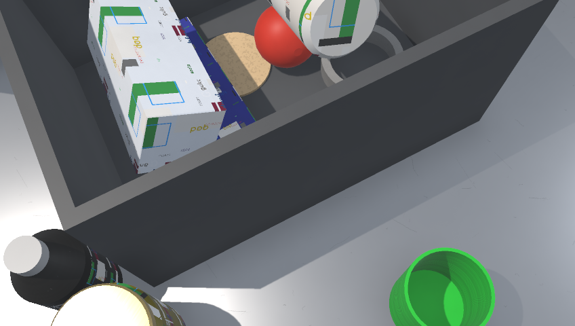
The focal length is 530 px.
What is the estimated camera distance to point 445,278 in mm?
536

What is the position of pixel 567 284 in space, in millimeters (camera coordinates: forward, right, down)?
(534, 280, 121)

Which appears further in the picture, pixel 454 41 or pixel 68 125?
pixel 68 125

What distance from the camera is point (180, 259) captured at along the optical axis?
50.9cm

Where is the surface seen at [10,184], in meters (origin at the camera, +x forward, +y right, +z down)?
(0.594, -0.309, 0.024)

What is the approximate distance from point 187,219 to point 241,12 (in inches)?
13.26

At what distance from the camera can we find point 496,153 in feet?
1.934

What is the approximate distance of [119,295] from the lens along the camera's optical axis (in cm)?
41.8

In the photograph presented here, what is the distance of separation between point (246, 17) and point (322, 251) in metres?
0.308

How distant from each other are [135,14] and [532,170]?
1.460 feet

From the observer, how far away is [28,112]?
1.235 ft

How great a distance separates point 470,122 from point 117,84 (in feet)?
1.236

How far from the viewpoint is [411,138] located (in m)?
0.538

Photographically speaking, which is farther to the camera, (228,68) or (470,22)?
(228,68)

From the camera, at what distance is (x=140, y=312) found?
41.3 cm

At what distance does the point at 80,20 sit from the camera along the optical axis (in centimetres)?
58.7

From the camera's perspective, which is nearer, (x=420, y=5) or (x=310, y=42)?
(x=310, y=42)
